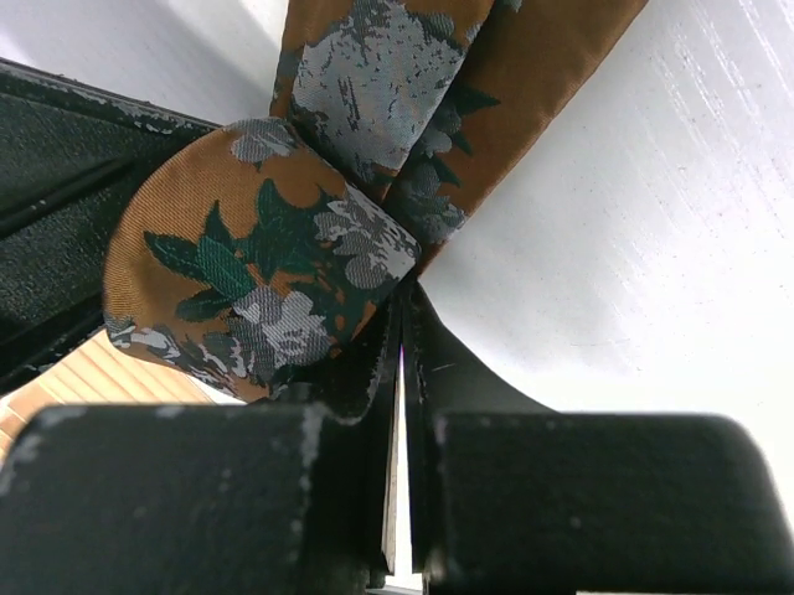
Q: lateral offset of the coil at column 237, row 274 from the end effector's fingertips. Left: 2.9 centimeters.
